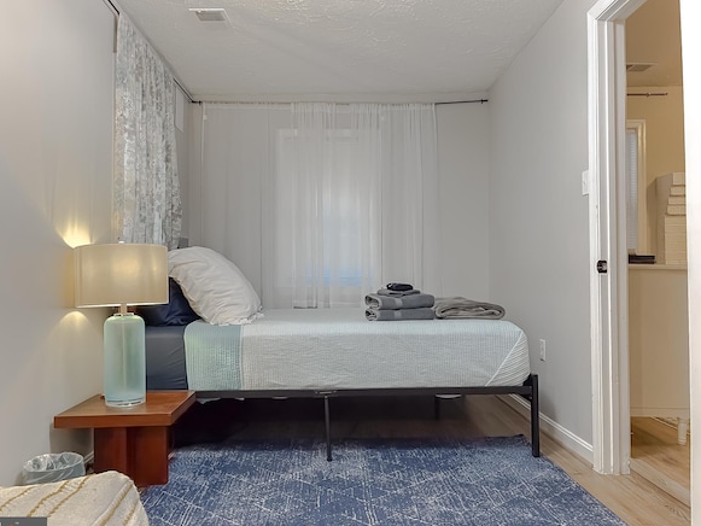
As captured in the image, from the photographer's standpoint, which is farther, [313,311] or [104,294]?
[313,311]

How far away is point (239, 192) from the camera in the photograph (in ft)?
15.6

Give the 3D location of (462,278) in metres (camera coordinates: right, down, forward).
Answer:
(0.96, 0.13, 4.88)

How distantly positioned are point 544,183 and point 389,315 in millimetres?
1249

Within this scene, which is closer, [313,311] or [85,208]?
[85,208]

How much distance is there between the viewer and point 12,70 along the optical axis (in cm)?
202

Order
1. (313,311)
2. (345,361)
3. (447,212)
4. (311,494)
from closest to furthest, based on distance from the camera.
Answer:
1. (311,494)
2. (345,361)
3. (313,311)
4. (447,212)

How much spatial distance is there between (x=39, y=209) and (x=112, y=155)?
0.82m

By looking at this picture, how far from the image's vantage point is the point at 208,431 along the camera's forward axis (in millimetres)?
3349

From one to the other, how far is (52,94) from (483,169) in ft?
11.6

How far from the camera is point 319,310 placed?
4.12 m

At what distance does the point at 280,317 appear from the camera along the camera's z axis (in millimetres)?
3518

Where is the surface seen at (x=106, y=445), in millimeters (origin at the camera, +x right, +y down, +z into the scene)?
(-1048, 786, 2417)

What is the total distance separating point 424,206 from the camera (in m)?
4.82

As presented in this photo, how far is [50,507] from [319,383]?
5.22 ft

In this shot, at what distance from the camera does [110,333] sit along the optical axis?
2.46m

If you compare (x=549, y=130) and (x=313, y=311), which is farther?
(x=313, y=311)

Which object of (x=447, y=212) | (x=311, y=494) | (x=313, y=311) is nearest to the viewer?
(x=311, y=494)

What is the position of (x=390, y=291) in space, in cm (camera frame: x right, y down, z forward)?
(24, 17, 339)

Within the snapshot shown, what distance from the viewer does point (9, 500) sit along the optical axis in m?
1.41

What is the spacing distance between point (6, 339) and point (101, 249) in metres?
0.56

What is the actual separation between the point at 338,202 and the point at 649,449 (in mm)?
2832

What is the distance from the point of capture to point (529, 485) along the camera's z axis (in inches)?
97.6
